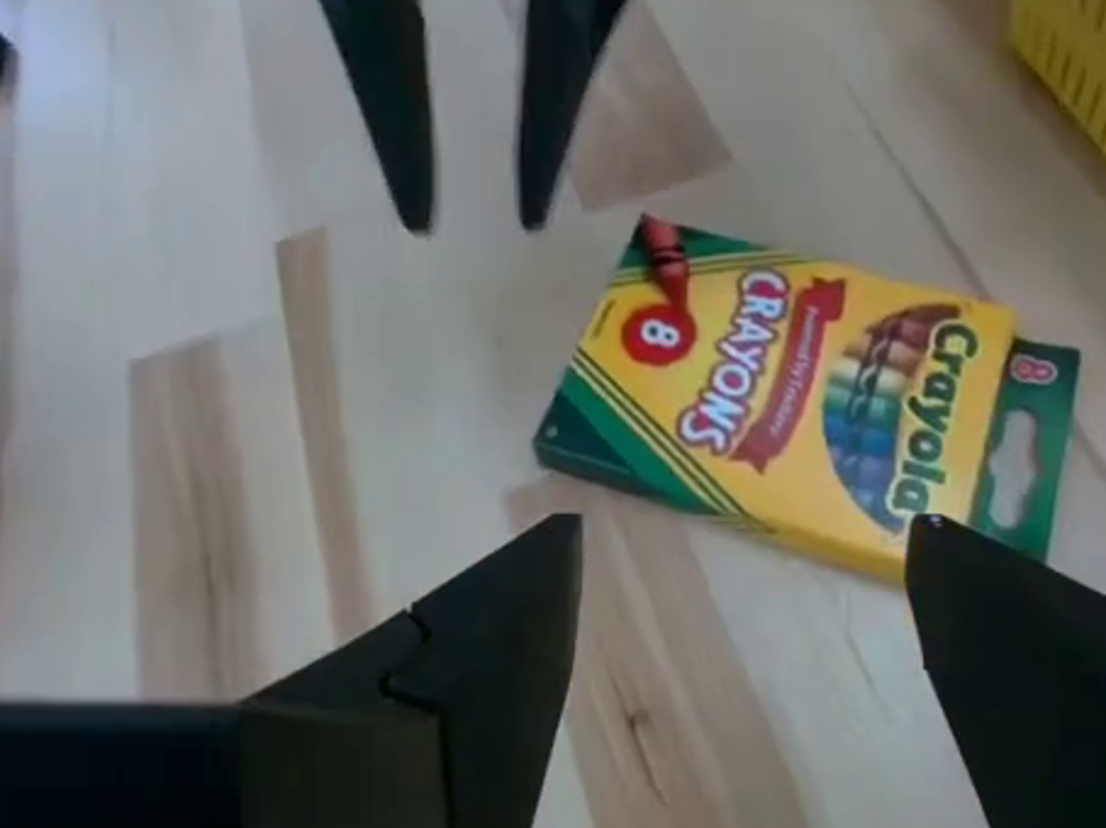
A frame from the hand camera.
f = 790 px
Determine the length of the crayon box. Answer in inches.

4.4 inches

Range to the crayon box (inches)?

7.1 inches

